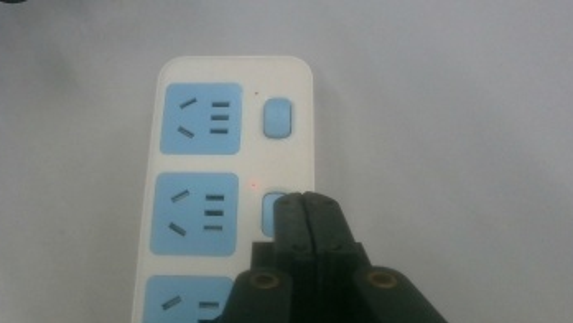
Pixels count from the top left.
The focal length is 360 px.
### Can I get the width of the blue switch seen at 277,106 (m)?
0.011 metres.

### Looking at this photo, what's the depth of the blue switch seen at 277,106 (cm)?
15.4 centimetres.

